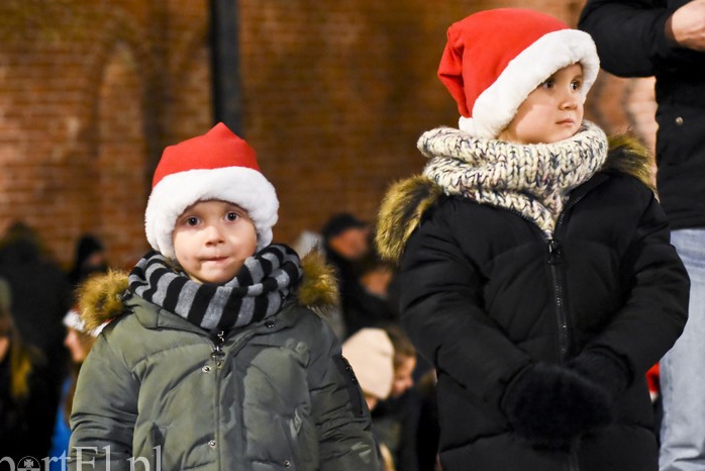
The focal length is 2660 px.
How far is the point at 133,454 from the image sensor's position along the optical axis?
5474 mm

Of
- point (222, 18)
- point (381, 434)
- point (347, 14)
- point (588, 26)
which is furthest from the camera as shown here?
point (347, 14)

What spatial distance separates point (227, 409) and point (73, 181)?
1217 cm

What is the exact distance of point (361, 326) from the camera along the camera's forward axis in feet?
47.4

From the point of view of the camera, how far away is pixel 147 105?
17775 mm

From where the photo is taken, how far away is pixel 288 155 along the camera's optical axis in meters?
18.8

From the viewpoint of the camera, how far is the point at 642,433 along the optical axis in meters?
5.37

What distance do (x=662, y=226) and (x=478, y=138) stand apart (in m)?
0.44

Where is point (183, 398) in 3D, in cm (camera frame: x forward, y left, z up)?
(542, 35, -33)

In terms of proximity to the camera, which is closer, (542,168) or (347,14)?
(542,168)

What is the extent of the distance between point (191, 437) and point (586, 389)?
0.90 meters

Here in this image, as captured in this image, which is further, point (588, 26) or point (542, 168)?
point (588, 26)

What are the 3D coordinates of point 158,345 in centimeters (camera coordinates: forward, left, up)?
(551, 40, -23)

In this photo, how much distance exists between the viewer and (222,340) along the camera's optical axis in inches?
219

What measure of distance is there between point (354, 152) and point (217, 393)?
1388 cm

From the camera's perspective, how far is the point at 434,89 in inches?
777

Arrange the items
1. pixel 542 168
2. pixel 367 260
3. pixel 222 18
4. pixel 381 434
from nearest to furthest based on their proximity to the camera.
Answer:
pixel 542 168 → pixel 381 434 → pixel 222 18 → pixel 367 260

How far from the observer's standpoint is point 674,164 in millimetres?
6154

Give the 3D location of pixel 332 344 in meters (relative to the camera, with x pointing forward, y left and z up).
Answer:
(5.71, 0.04, -0.23)

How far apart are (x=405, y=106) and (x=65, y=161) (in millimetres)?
3172

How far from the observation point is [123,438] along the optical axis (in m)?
5.49

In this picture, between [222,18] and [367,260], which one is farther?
[367,260]

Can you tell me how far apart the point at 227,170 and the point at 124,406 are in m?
0.62
